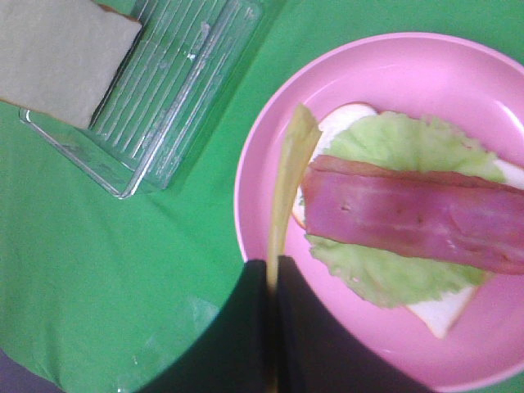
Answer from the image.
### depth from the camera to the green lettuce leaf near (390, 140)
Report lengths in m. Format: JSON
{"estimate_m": 0.253}

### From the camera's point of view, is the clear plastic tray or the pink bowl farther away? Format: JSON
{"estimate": "clear plastic tray"}

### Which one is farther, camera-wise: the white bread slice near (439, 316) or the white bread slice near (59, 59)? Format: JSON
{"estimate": "white bread slice near (59, 59)"}

